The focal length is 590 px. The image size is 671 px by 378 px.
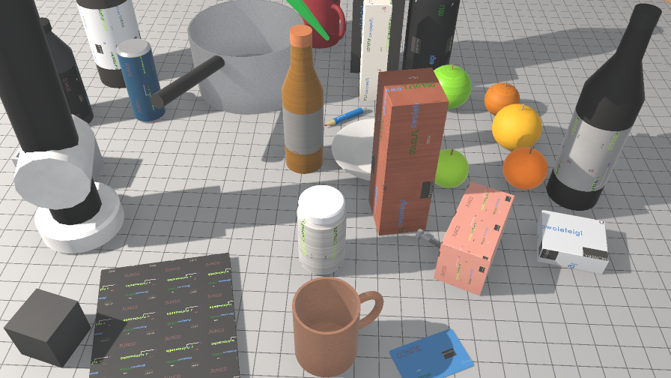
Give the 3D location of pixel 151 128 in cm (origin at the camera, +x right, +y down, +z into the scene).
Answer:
(-31.0, -10.2, 99.3)

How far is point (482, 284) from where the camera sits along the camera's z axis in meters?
0.742

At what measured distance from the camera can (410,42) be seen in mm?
1069

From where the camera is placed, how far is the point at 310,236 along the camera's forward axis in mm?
725

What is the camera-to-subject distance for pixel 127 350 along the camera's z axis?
0.684 metres

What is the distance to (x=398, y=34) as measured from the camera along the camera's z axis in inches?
41.70

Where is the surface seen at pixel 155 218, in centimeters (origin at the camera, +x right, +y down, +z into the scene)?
(-25.9, 4.3, 84.7)

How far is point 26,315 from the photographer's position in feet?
2.175

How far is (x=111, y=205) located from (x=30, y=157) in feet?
0.472

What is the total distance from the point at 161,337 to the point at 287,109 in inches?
13.84

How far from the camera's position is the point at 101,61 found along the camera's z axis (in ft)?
3.414

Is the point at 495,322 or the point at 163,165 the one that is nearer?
the point at 495,322

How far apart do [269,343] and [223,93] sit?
1.538 feet

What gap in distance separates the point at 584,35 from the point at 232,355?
0.992 metres

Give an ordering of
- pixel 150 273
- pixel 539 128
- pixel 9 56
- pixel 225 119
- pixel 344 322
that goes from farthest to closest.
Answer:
pixel 225 119
pixel 539 128
pixel 150 273
pixel 344 322
pixel 9 56

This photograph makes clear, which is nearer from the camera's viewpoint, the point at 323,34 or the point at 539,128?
the point at 323,34

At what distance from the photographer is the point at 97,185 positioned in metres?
0.843
